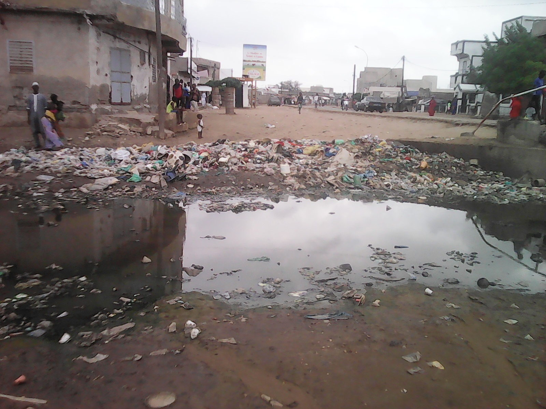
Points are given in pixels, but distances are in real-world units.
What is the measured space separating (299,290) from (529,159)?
8426 millimetres

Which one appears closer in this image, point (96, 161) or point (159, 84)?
point (96, 161)

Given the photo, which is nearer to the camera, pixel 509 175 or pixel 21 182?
pixel 21 182

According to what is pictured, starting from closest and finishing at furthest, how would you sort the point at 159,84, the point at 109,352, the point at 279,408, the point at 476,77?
the point at 279,408
the point at 109,352
the point at 159,84
the point at 476,77

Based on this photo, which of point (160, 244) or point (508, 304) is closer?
point (508, 304)

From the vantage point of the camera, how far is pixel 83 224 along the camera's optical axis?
5.39 meters

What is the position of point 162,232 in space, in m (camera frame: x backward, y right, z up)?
(-5.23, -1.41, -0.36)

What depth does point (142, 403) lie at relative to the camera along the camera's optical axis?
210cm

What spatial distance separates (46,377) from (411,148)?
1055 cm

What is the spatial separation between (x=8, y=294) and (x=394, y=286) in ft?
10.9

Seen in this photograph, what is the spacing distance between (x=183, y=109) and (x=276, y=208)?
329 inches

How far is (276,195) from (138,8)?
7.60 metres

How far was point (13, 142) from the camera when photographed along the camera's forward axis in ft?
31.6

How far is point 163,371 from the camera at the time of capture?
2369 mm

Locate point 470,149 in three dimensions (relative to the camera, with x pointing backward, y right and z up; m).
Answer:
(-10.55, 5.10, 1.41)

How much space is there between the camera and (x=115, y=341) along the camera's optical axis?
106 inches

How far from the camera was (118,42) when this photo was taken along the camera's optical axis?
11656mm

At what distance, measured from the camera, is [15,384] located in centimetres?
218

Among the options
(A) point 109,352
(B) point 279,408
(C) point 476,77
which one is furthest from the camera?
(C) point 476,77

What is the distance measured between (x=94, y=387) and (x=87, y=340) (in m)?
0.57

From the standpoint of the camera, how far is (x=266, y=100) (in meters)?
49.7

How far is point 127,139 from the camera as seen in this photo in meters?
10.9

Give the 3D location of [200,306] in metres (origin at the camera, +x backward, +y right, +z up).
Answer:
(-3.25, -0.57, -0.81)
